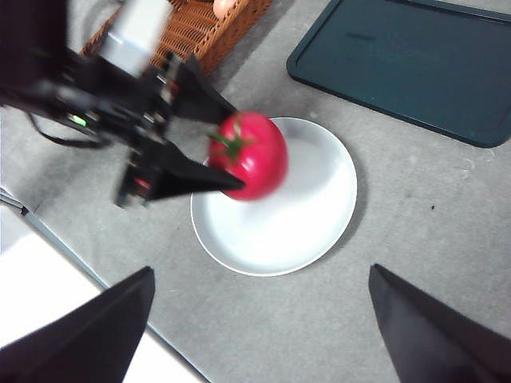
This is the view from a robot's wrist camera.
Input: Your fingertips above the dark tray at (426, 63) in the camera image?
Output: No.
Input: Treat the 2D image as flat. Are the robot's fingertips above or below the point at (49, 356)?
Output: In the 2D image, the robot's fingertips are above the point at (49, 356).
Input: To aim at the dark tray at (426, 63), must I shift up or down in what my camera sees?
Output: Head up to aim at the dark tray.
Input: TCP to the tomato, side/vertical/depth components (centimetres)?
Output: Roughly 1.2 cm left, 0.0 cm up and 18.1 cm forward.
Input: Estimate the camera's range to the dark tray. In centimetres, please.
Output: It's 40.8 cm away.
